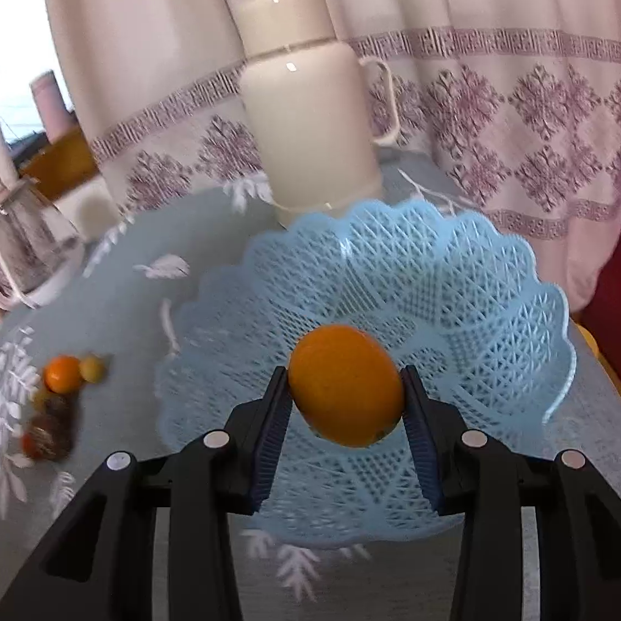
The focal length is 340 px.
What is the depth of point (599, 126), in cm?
52.2
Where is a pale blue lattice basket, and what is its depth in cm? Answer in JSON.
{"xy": [450, 294], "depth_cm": 21.3}
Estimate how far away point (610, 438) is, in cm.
12.5
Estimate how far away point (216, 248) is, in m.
0.352
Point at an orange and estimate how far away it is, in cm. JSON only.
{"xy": [347, 388], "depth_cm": 10.1}
